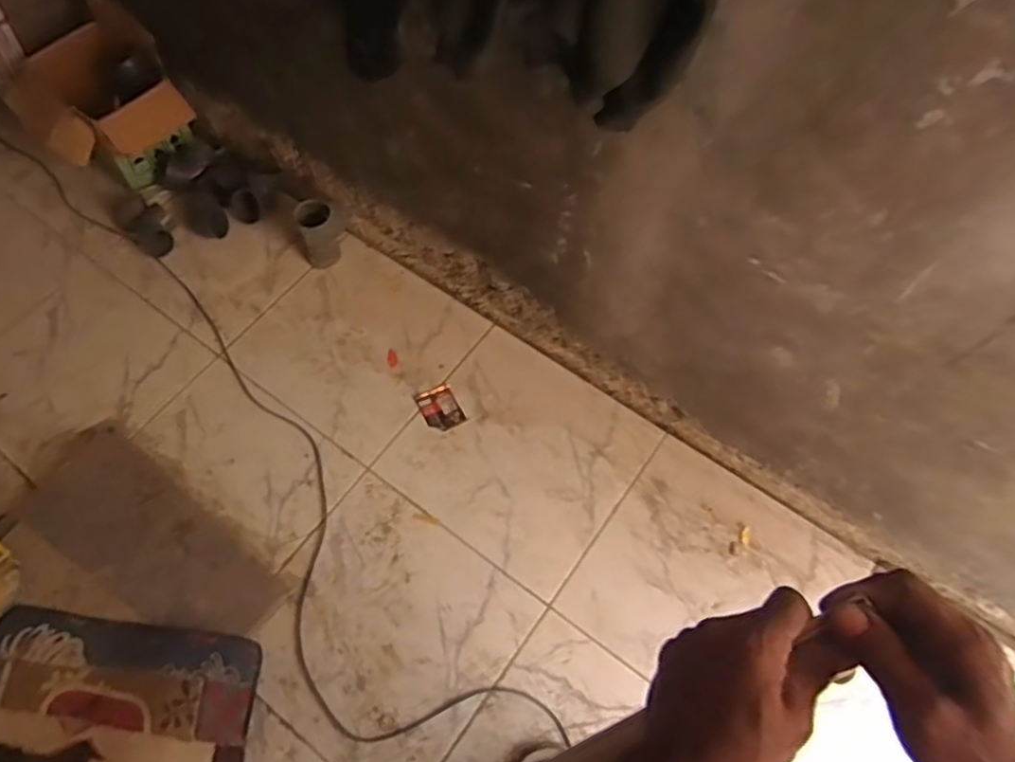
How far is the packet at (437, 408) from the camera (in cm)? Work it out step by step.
Opposite edges: (430, 389), (450, 430)
Actual size ≈ 11.1 cm
Size in pixels = √((450 - 430)² + (430 - 389)²) = 46 px
Focal length ≈ 650 px
Distance = focal length · actual size / size in pixels = 650 · 11.1 / 46 = 156.8 cm
